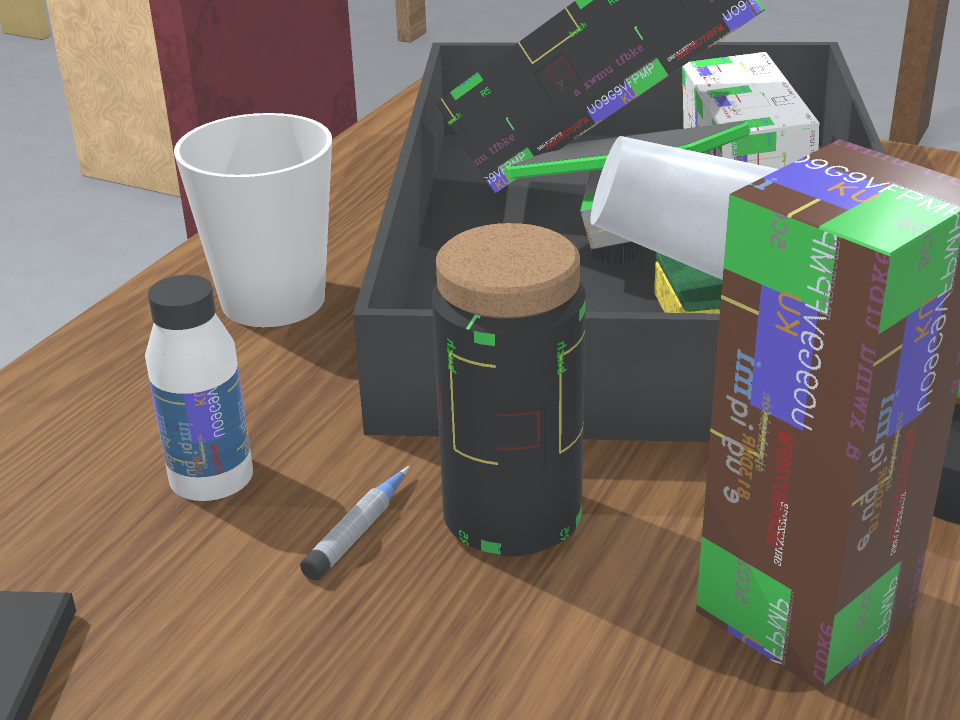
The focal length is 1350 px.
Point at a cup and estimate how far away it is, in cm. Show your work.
Pixel: (261, 212)
Edges: (253, 114), (253, 325)
Size in the image = 325 - 114 = 211 px
True size ≈ 13.0 cm
Distance from the camera = focal length × true size / size in the image = 1350 × 13.0 / 211 = 83.2 cm
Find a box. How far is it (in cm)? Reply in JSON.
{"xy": [830, 405], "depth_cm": 49.7}
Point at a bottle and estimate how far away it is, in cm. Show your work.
Pixel: (196, 391)
Edges: (178, 275), (213, 499)
Size in the image = √((213 - 178)² + (499 - 275)²) = 227 px
True size ≈ 11.6 cm
Distance from the camera = focal length × true size / size in the image = 1350 × 11.6 / 227 = 69.0 cm
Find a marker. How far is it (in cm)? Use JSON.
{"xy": [350, 528], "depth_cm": 64.4}
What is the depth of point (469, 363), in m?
0.580
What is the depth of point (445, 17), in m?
3.775
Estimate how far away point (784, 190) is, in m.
0.493
